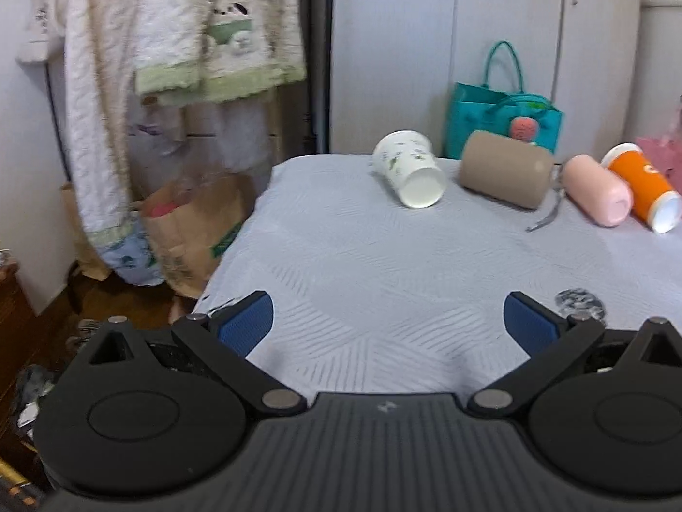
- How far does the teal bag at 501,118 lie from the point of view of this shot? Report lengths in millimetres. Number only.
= 835
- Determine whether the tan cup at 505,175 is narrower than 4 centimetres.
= no
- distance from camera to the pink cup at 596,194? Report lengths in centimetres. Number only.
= 38.1
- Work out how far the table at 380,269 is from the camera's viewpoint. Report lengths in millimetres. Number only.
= 295
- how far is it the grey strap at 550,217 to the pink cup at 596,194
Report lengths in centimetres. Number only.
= 6.5
